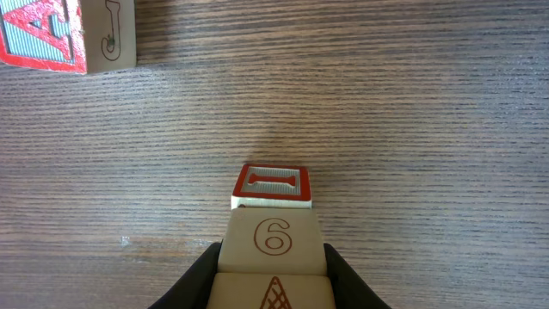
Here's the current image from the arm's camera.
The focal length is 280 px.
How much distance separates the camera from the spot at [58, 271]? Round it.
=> As far as I can tell, the spot at [58, 271] is 0.17m from the camera.
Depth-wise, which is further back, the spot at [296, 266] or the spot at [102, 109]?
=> Out of the spot at [296, 266] and the spot at [102, 109], the one further from the camera is the spot at [102, 109].
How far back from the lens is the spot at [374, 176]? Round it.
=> Measured from the camera, the spot at [374, 176] is 0.13m away.
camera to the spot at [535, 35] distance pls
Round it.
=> The spot at [535, 35] sits 0.10m from the camera.
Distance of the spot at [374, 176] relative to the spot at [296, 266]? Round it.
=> From the spot at [296, 266] to the spot at [374, 176] it is 0.07m.
